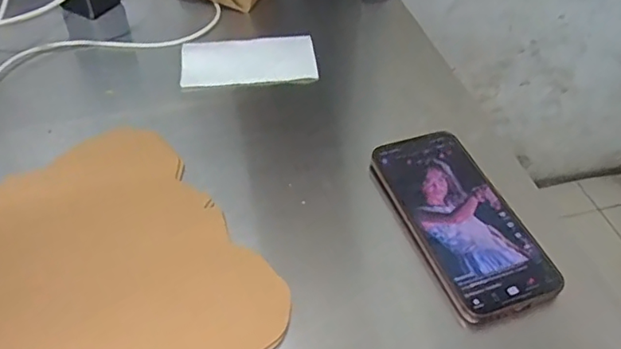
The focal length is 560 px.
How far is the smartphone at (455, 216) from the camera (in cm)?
42.2
